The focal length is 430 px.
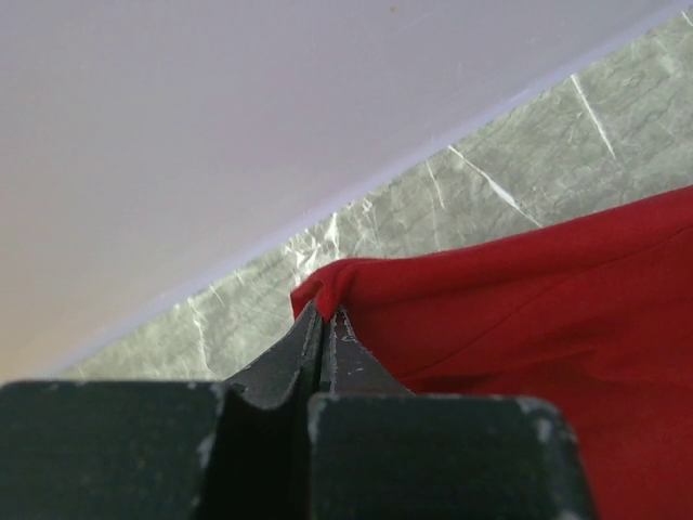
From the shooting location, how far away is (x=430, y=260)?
0.190 metres

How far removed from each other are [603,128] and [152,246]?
0.895 ft

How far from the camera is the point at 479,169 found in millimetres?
260

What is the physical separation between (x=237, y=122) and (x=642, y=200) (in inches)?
7.64

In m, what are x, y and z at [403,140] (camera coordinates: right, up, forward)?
(0.036, 0.075, 0.261)

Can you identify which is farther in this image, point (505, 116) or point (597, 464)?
point (505, 116)

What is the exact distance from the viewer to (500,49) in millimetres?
236

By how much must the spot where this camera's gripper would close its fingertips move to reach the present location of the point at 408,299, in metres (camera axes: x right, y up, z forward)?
(0.035, 0.001, 0.046)

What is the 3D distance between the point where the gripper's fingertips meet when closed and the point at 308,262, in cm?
11.5

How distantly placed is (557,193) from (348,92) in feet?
0.435

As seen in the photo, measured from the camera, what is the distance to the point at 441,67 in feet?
0.742

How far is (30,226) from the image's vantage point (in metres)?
0.189

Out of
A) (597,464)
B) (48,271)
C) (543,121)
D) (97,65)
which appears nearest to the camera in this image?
(97,65)

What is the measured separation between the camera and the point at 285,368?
0.088 meters

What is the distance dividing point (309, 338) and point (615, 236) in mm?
168

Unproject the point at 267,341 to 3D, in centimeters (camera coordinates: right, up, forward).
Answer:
(-4.5, -4.6, 24.8)

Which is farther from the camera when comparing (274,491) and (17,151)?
(17,151)

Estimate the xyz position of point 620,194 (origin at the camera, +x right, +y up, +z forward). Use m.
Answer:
(0.154, 0.038, 0.234)

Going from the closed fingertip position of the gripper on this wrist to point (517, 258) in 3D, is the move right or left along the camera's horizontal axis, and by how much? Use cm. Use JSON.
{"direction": "right", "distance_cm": 8.6}

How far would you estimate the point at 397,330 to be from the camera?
7.89 inches

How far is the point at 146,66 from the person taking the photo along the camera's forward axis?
0.156m

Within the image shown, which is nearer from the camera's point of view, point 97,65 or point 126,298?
point 97,65

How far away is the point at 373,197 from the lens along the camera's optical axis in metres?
0.269

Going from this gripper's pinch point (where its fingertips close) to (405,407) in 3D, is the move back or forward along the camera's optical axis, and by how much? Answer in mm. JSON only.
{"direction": "back", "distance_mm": 116}

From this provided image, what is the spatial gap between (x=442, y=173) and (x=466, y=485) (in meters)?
0.251

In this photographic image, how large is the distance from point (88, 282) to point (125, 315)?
44 mm

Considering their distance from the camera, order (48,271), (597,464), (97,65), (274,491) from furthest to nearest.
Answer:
(48,271) > (597,464) > (97,65) > (274,491)
